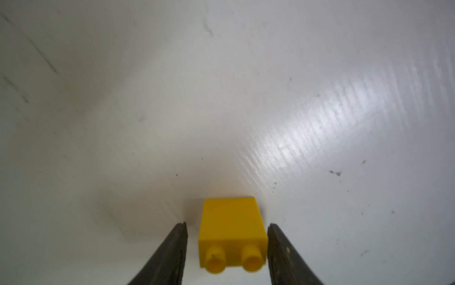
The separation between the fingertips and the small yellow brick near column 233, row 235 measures 0.026 meters.
